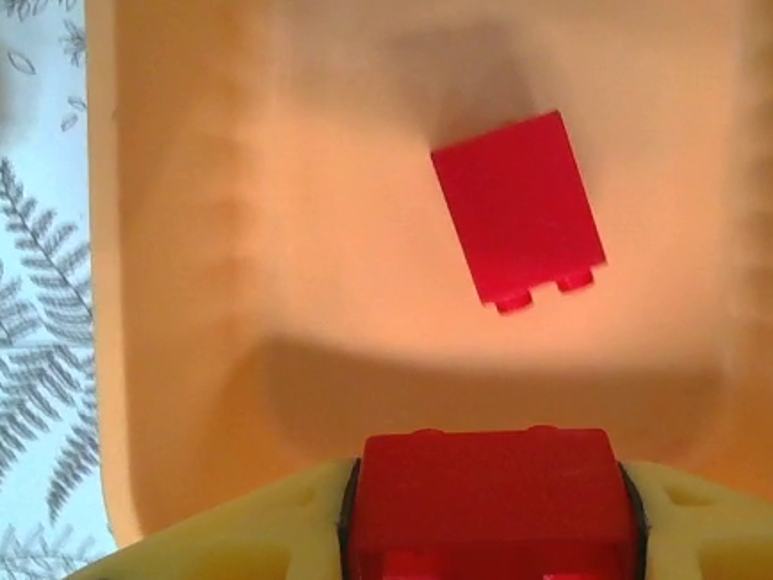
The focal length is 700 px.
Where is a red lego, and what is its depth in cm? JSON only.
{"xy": [510, 182], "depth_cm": 16.1}
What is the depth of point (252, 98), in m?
0.18
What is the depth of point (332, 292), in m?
0.19
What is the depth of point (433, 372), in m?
0.20
